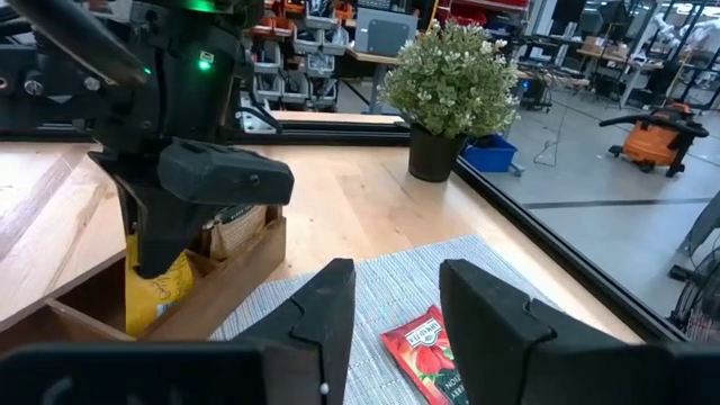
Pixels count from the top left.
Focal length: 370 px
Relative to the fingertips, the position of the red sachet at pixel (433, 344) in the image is lower.
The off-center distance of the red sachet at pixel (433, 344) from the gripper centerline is 45 millimetres to the right.
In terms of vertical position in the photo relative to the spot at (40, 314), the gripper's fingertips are further up.
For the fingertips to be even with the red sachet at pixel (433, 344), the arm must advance 131 millimetres.
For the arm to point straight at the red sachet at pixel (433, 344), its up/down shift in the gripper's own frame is 145 millimetres down.
